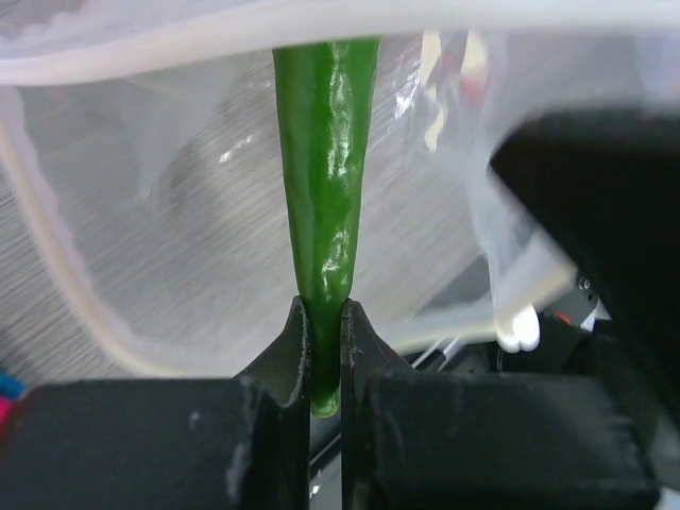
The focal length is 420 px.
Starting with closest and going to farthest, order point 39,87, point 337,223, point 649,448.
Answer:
1. point 337,223
2. point 39,87
3. point 649,448

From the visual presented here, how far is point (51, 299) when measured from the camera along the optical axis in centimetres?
19.9

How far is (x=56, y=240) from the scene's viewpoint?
0.644 feet

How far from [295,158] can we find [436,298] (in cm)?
21.7

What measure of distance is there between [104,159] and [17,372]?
10.9cm

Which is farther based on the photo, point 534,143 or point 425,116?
point 425,116

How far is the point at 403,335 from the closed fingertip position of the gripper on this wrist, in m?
0.160

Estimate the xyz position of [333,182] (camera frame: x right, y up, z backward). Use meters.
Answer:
(-0.002, 0.020, -0.114)

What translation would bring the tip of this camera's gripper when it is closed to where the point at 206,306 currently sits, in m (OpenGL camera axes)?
(-0.071, -0.009, -0.083)

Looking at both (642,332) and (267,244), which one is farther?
(267,244)

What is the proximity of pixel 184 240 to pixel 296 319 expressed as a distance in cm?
12.6

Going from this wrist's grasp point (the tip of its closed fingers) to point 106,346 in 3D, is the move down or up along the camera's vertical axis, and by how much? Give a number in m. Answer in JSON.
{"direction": "down", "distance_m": 0.028}

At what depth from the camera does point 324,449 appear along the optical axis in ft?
0.350

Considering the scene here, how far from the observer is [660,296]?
64 mm

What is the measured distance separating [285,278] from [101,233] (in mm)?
100

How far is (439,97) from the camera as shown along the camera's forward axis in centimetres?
28.1

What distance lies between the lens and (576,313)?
14.32 inches

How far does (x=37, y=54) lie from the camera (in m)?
0.184

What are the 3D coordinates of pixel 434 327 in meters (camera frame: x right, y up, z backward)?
(0.069, -0.052, -0.309)

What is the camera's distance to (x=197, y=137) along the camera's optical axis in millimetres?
218

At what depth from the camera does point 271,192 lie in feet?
0.786

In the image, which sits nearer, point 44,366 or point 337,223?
point 337,223

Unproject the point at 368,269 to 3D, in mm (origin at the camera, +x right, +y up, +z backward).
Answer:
(18, -8, -275)

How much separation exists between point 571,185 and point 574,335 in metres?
0.258

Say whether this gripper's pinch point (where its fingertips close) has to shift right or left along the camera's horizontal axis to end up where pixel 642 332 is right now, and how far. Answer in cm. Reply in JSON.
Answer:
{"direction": "right", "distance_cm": 5.4}

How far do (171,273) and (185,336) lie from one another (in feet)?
0.118

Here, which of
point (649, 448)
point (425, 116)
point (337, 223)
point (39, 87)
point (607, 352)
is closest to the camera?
point (337, 223)
